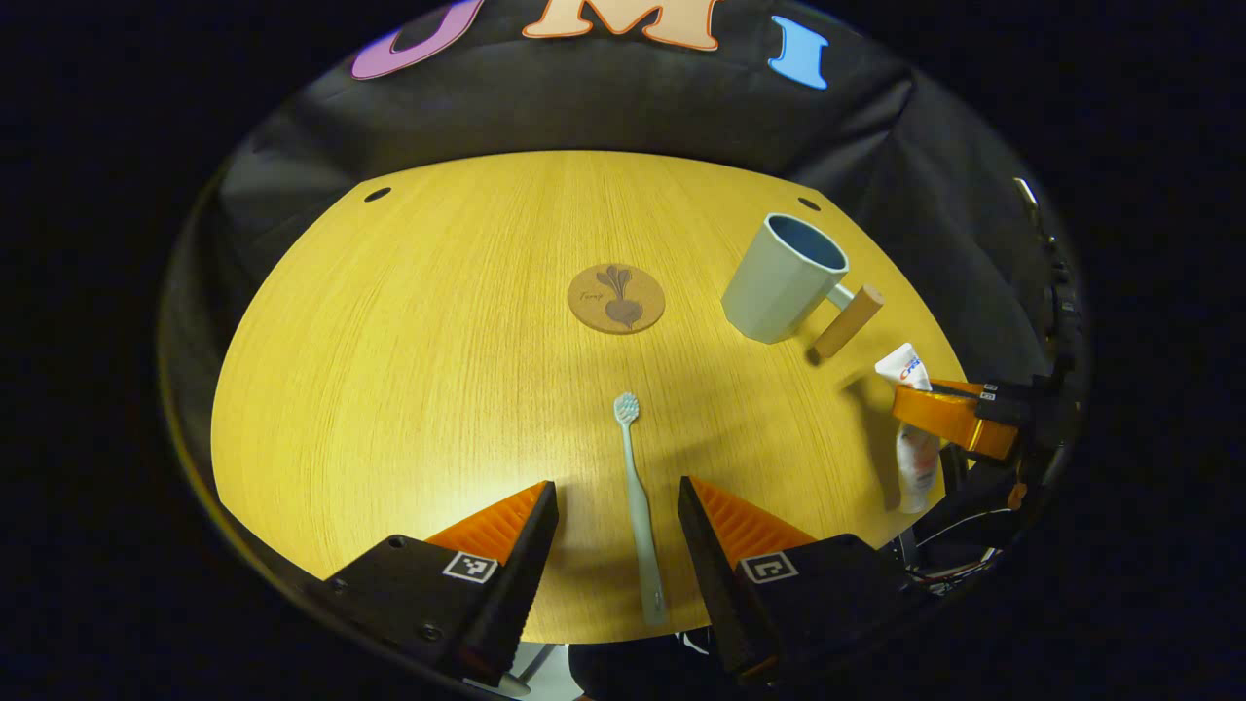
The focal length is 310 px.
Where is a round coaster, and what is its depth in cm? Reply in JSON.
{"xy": [616, 298], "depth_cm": 24.7}
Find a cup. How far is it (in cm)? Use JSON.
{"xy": [793, 266], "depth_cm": 17.6}
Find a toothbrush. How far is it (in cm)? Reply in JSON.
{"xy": [625, 405], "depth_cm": 19.1}
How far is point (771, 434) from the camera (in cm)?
19.5
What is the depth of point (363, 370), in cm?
17.7
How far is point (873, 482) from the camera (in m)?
0.178
